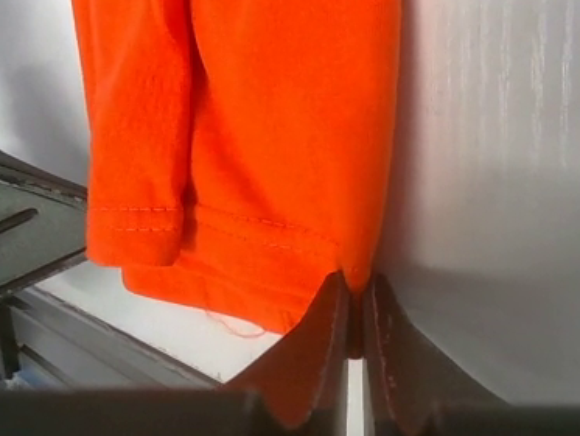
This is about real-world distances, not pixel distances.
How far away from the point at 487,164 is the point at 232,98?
0.080 meters

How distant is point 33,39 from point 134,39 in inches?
5.05

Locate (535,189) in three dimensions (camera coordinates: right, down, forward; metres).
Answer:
(0.054, -0.007, 0.128)

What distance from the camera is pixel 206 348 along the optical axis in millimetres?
235

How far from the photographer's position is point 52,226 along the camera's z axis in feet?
0.788

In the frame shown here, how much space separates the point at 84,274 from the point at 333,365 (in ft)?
0.775

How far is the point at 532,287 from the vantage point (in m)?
0.132

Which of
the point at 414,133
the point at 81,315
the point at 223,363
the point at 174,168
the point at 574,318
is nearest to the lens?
the point at 574,318

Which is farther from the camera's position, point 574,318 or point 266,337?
point 266,337

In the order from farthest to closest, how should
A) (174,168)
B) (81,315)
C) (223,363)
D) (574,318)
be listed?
(81,315) → (223,363) → (174,168) → (574,318)

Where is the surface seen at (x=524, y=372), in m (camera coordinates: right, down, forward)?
(0.055, 0.036, 0.136)

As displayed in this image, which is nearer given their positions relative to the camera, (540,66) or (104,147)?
(540,66)

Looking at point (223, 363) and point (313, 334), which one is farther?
point (223, 363)

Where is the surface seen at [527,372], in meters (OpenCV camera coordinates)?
(0.056, 0.036, 0.136)

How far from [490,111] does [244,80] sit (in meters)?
0.072

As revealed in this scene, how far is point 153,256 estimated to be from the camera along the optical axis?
20.8cm

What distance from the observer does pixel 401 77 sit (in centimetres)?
14.7

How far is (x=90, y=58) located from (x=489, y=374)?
7.46 inches

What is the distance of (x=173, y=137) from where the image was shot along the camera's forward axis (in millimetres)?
199

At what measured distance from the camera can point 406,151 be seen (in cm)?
15.0

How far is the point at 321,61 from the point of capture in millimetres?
154

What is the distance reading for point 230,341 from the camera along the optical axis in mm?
224

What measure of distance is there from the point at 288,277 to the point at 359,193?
39 mm
